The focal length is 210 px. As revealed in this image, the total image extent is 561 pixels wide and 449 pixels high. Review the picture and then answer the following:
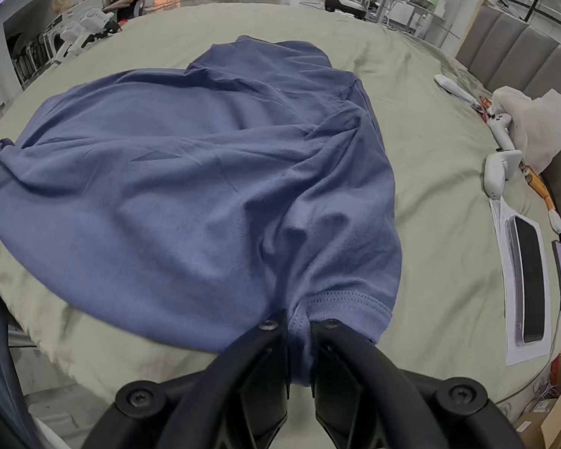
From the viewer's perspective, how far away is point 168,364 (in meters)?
0.105

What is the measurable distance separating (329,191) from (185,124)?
0.501 feet

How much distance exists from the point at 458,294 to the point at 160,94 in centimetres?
38.0

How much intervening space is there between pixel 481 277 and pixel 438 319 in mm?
76

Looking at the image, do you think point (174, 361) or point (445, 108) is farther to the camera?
point (445, 108)

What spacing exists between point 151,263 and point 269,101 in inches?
6.94

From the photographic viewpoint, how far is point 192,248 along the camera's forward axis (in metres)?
0.124

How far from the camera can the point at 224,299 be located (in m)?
0.119

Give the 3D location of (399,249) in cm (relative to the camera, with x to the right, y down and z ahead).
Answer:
(7.8, 1.7, 12.6)

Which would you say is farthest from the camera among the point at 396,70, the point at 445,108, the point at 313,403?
the point at 396,70

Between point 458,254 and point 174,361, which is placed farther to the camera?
point 458,254

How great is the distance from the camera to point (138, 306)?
11.2 centimetres

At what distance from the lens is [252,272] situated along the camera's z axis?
0.124 metres

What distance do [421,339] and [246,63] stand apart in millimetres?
346

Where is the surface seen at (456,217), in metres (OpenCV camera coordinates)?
(0.175, -0.006, 0.165)

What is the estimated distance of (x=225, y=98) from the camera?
198 mm

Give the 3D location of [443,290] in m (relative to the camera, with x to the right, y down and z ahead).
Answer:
(0.129, 0.055, 0.133)

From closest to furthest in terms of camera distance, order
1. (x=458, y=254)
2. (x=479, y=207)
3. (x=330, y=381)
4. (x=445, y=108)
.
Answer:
1. (x=330, y=381)
2. (x=458, y=254)
3. (x=479, y=207)
4. (x=445, y=108)

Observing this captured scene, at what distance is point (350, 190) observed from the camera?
0.138m

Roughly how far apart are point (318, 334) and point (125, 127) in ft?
0.844

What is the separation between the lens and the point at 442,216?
6.46 inches

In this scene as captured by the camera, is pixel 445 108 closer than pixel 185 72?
No

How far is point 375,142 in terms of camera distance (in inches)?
5.99
